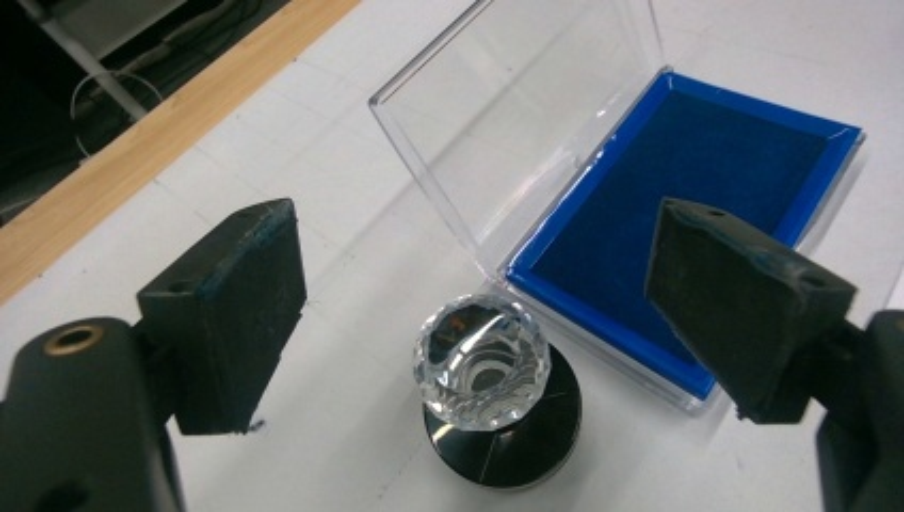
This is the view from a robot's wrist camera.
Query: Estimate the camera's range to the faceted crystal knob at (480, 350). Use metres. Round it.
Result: 0.12
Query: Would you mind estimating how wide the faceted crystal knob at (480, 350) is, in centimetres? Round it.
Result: 3
